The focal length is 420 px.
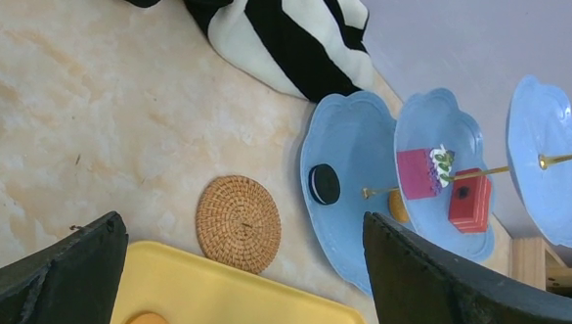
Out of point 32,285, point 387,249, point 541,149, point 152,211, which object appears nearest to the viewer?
point 32,285

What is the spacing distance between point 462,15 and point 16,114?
1.786 ft

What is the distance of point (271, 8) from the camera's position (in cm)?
42.9

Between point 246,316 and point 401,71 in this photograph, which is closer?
point 246,316

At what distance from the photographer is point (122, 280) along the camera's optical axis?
0.308m

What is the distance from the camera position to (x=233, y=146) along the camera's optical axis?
0.424 metres

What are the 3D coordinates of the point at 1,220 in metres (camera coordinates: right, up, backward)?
(-0.195, -0.040, -0.269)

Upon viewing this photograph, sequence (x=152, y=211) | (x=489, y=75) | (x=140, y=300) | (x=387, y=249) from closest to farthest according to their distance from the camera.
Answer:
(x=387, y=249)
(x=140, y=300)
(x=152, y=211)
(x=489, y=75)

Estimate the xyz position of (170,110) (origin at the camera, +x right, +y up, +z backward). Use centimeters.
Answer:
(-10.7, 4.8, -38.2)

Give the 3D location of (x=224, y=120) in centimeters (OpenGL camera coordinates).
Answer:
(-6.3, 4.1, -42.2)

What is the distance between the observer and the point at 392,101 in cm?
68.0

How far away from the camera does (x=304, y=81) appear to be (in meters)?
0.484

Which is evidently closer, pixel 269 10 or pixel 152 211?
pixel 152 211

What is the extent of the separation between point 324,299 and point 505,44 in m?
0.424

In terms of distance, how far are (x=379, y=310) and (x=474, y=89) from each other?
608mm

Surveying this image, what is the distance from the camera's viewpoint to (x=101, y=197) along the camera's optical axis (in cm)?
32.0

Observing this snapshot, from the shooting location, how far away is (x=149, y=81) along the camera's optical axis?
0.373 meters

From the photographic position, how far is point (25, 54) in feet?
0.996

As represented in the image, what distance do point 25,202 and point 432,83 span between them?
58.8 centimetres

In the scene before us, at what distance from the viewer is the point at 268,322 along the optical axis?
0.395 meters

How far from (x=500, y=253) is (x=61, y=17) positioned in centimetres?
78.8

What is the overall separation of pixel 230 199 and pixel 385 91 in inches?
14.69
